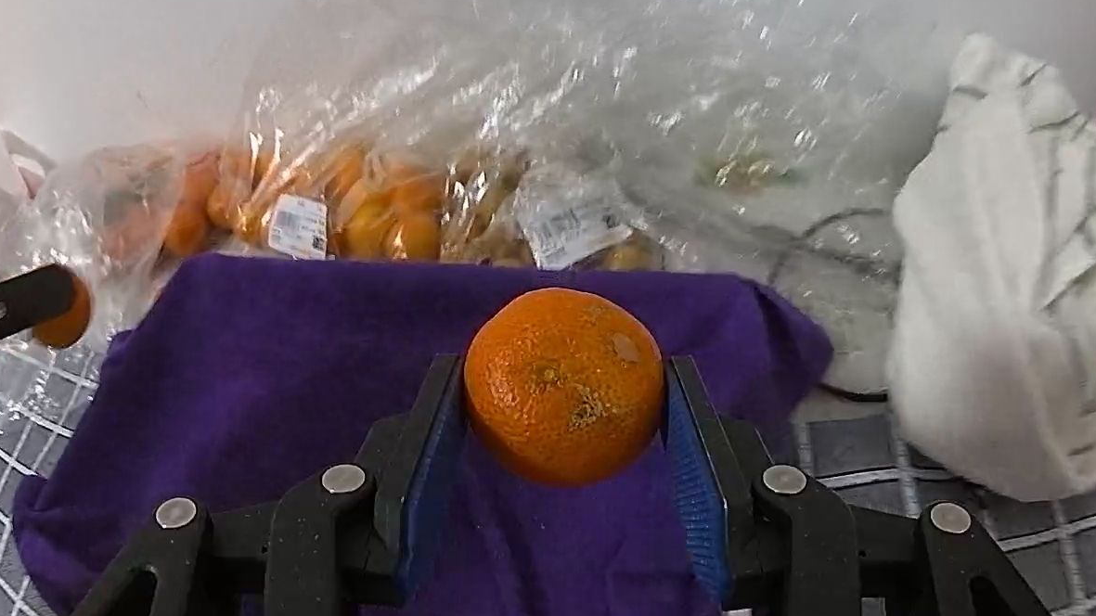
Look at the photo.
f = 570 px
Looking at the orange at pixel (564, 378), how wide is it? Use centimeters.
3.8 cm.
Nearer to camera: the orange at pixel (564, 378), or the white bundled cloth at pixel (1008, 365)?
The orange.
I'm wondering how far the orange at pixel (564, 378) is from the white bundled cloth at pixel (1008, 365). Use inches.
6.9 in.
